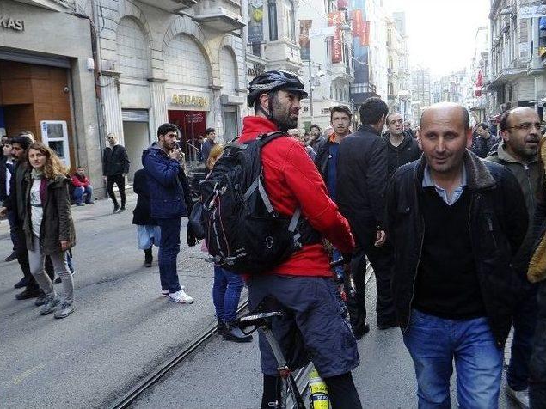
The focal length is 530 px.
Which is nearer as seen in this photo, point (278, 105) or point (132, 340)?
point (278, 105)

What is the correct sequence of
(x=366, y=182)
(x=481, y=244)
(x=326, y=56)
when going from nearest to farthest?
(x=481, y=244), (x=366, y=182), (x=326, y=56)

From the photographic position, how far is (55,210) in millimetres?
5643

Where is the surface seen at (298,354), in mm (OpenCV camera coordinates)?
(133, 776, 2766)

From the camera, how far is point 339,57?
51786mm

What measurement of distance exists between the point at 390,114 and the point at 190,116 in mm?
17133

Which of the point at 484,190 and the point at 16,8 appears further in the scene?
the point at 16,8

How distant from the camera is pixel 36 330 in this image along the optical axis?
214 inches

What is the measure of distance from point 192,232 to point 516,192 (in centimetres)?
251

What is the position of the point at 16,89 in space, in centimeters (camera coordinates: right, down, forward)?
(-738, -330, 1539)

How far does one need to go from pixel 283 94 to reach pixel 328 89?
49.7 metres

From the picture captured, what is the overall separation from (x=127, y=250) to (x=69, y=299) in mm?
3431

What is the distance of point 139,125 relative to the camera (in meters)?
20.2

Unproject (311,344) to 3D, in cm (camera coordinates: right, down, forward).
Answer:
(19, 67, 256)

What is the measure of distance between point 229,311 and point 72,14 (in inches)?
558

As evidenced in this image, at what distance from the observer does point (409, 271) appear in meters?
2.56

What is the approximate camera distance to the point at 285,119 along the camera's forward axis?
2.74 metres

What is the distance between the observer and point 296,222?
2.56 meters

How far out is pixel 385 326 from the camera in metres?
5.11

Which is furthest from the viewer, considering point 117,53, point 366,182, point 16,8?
point 117,53

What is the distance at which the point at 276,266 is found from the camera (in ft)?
8.50

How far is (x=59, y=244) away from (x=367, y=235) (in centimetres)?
318

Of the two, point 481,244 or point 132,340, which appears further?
point 132,340
